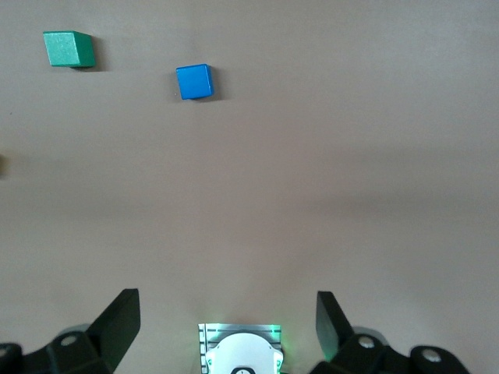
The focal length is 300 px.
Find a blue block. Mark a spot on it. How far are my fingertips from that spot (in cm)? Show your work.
Where the fingertips would meet: pixel (231, 298), depth ≈ 16.4 cm
Blue block: pixel (195, 78), depth ≈ 48.0 cm
Forward = object depth - fingertip depth = 48.0 - 16.4 = 31.6 cm
Right of the fingertips ≈ -7.9 cm
Down from the fingertips ≈ -23.5 cm
Straight-line distance = √(forward² + right² + down²) = √(31.6² + (-7.9)² + (-23.5)²) = 40.2 cm
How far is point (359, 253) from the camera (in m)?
0.640
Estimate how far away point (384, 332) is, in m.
0.714
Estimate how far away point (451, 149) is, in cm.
56.3
